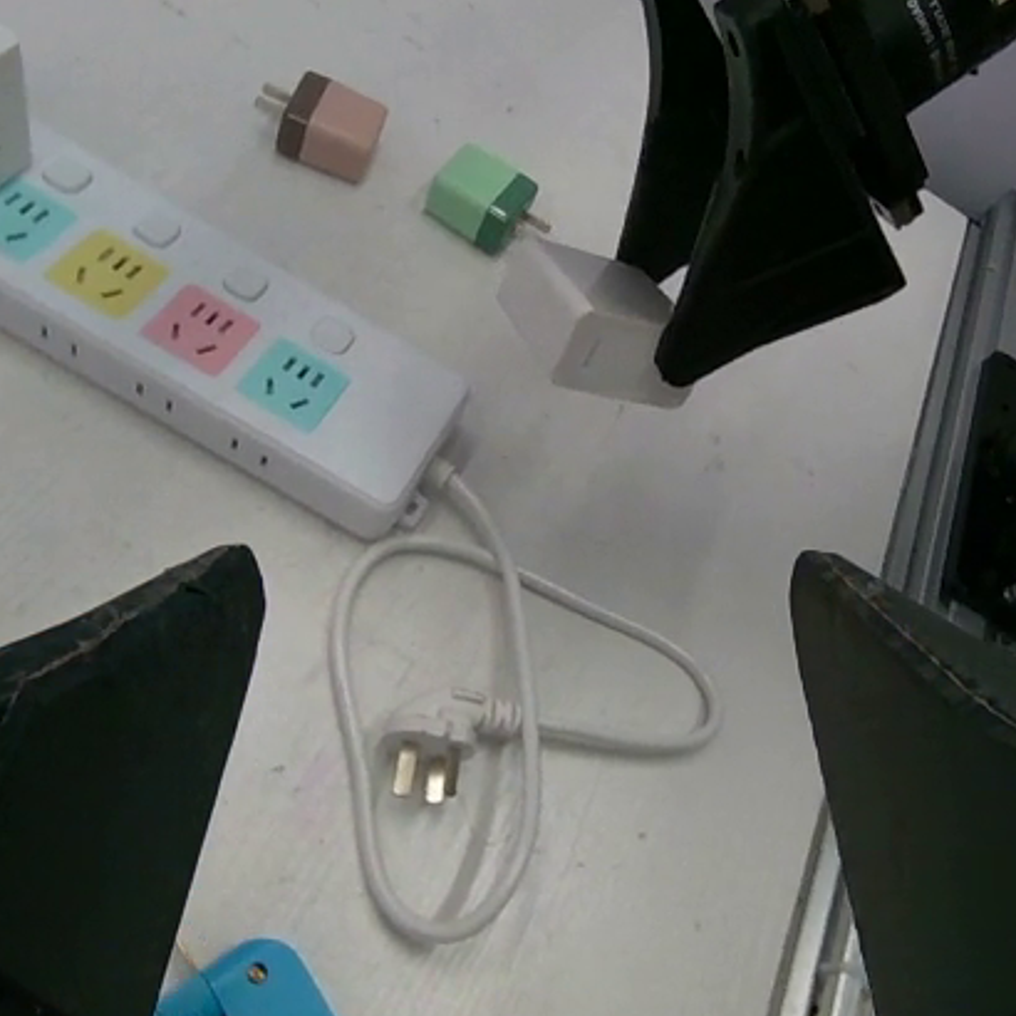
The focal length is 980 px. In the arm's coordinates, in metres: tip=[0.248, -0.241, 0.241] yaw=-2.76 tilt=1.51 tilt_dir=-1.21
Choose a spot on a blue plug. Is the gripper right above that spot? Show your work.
Blue plug: at (254, 999)
Where the gripper would land: (294, 882)
Error right in the image: about -0.009 m
Error up in the image: about -0.038 m
Image right, in the arm's axes = (cos(yaw), sin(yaw)) = (cos(-2.76), sin(-2.76)) = (-0.928, -0.372)
Image up, in the arm's axes = (-sin(yaw), cos(yaw)) = (0.372, -0.928)
Move = error right * image right + error up * image up = -0.009 * (-0.928, -0.372) + (-0.038) * (0.372, -0.928) = (-0.006, 0.039) m
New position = tip + move = (0.248, -0.241) + (-0.006, 0.039) = (0.242, -0.202) m
Length of the move = sqrt((-0.006)^2 + 0.039^2) = 0.039 m
Lined up (within 0.02 m)? 0.039 >= 0.02, so no
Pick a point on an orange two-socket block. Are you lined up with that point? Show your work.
Orange two-socket block: at (330, 125)
Where the gripper would land: (294, 882)
Error right in the image: about -0.045 m (measured parallel to the ground, though from here the point appears right of the landing spot)
Error up in the image: about 0.334 m
Image right, in the arm's axes = (cos(yaw), sin(yaw)) = (cos(-2.76), sin(-2.76)) = (-0.928, -0.372)
Image up, in the arm's axes = (-sin(yaw), cos(yaw)) = (0.372, -0.928)
Move = error right * image right + error up * image up = -0.045 * (-0.928, -0.372) + 0.334 * (0.372, -0.928) = (0.166, -0.293) m
New position = tip + move = (0.248, -0.241) + (0.166, -0.293) = (0.414, -0.534) m
Length of the move = sqrt(0.166^2 + (-0.293)^2) = 0.337 m
Lined up (within 0.02 m)? 0.337 >= 0.02, so no
